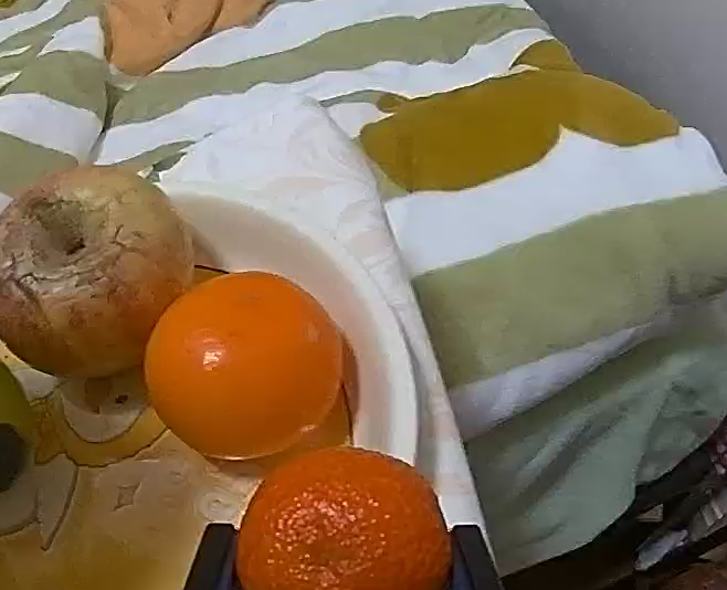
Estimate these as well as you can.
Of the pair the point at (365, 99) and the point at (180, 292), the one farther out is the point at (365, 99).
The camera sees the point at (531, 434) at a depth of 47.7 cm.
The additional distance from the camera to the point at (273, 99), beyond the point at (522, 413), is 18.1 cm.
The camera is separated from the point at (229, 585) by 9.7 cm.
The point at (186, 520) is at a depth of 19.6 cm.
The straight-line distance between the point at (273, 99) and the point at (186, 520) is 52.0 cm.
